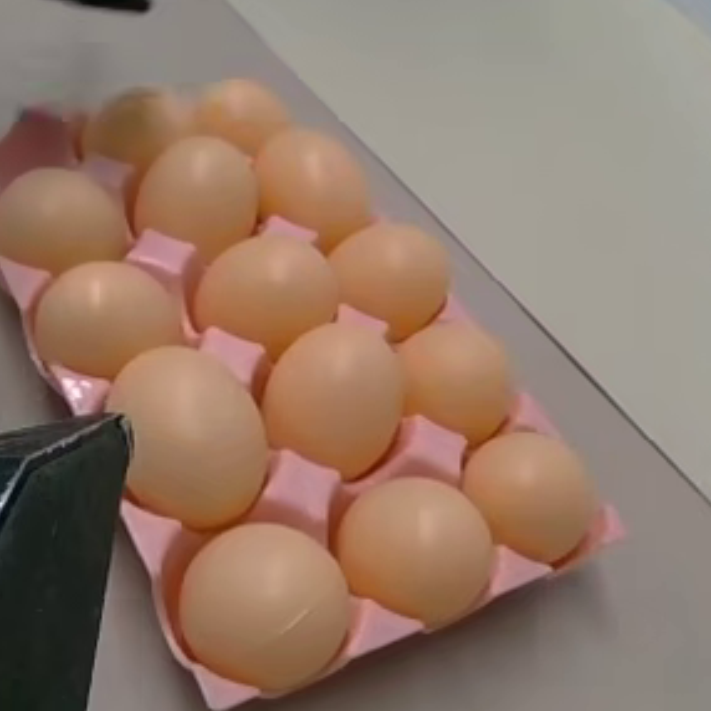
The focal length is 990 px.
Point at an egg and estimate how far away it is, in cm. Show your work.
Location: (200, 456)
Opposite edges: (168, 347), (213, 528)
Span in the image = √((213 - 168)² + (528 - 347)²) = 187 px
Actual span ≈ 4.8 cm
Distance = focal length · actual span / span in the image = 990 · 4.8 / 187 = 25.4 cm
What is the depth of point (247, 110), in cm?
35.9
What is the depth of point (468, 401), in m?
0.284
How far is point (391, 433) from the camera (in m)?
0.273
